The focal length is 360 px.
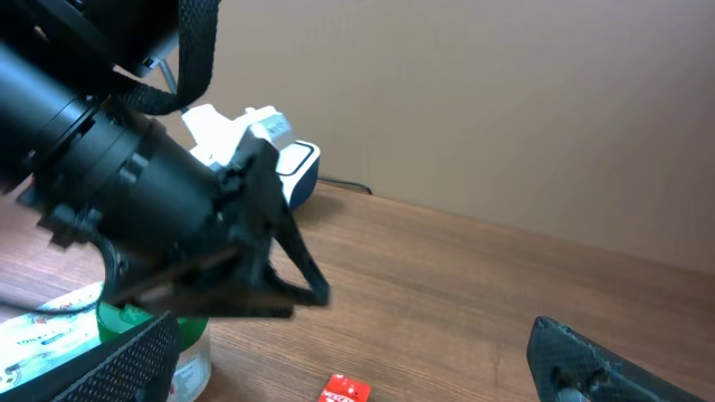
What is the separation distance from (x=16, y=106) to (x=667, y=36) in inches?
25.21

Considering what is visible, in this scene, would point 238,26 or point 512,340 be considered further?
point 238,26

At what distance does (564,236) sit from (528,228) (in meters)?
0.057

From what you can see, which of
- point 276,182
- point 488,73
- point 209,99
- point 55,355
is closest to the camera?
point 276,182

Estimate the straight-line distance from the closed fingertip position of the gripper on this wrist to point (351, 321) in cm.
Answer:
28.3

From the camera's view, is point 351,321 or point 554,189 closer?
point 351,321

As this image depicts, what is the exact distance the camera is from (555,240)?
59.4 cm

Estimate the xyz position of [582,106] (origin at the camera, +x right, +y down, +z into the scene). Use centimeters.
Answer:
(32.8, -13.4, 51.6)

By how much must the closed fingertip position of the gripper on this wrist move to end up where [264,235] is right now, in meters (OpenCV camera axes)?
(-0.041, -0.019, 0.072)

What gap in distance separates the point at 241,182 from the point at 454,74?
0.466 metres

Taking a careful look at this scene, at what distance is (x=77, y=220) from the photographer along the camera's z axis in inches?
5.33

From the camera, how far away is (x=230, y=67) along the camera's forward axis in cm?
63.1

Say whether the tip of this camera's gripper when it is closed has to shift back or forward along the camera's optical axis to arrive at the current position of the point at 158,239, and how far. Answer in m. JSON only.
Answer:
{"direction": "forward", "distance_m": 0.057}

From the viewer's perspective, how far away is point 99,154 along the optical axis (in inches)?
5.30

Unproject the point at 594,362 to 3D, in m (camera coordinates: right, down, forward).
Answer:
(0.047, 0.032, 0.070)

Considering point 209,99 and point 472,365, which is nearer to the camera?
point 472,365

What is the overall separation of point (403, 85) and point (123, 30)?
0.488 meters

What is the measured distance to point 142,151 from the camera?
146 millimetres

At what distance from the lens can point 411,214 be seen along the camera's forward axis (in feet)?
1.988

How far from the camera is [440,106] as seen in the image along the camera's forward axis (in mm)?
568

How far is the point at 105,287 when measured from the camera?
181mm

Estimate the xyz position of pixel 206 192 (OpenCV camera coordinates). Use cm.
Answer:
(-6.8, -0.3, 16.6)

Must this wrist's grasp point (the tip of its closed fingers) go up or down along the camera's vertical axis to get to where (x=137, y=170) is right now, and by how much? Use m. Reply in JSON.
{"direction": "up", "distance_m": 0.047}

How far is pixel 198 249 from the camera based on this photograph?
15.2 cm

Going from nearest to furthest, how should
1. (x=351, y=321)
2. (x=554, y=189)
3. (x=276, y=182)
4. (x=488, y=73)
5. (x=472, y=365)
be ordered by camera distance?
(x=276, y=182)
(x=472, y=365)
(x=351, y=321)
(x=488, y=73)
(x=554, y=189)

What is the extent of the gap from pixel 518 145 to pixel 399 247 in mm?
250

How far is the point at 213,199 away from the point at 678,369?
0.476 meters
